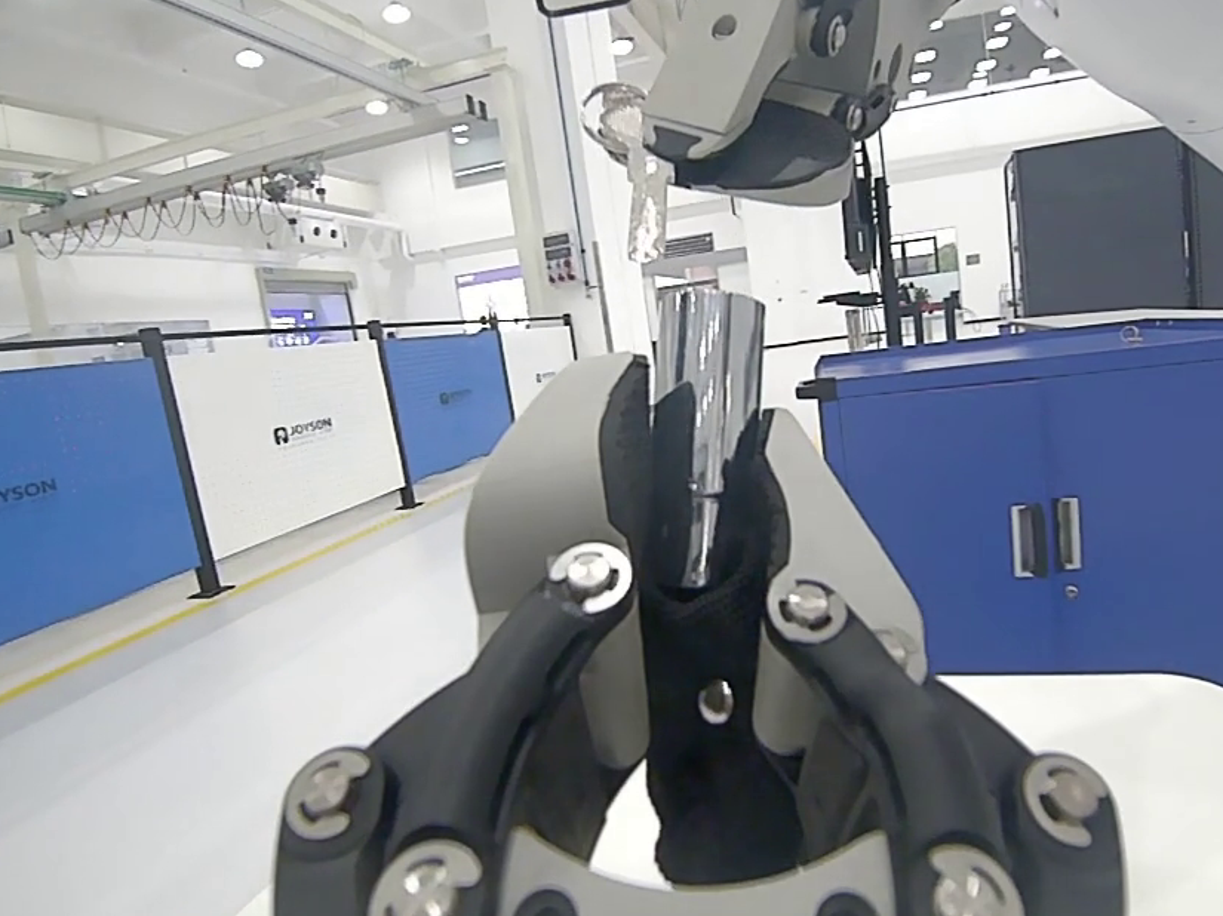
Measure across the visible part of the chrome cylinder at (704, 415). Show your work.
True span ~ 5.1 cm
Edges: (694, 588), (712, 287)
Span in the image = sqrt((712 - 694)**2 + (588 - 287)**2) = 302 px
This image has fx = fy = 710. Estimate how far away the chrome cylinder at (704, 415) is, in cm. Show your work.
Depth = focal length * true span / span in the image = 710 * 5.1 / 302 = 12.0 cm
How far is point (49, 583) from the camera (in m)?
2.546
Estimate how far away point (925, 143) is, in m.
6.343
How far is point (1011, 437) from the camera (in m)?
1.025
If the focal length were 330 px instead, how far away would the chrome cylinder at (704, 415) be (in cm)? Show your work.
Depth = focal length * true span / span in the image = 330 * 5.1 / 302 = 5.6 cm
